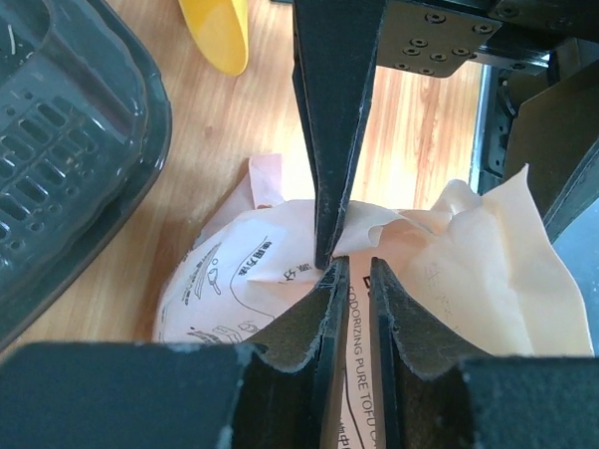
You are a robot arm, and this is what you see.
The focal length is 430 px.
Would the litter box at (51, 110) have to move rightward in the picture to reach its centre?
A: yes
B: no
A
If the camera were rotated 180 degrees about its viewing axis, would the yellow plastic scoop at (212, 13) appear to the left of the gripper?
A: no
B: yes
A
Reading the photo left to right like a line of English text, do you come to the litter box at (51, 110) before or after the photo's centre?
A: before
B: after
A
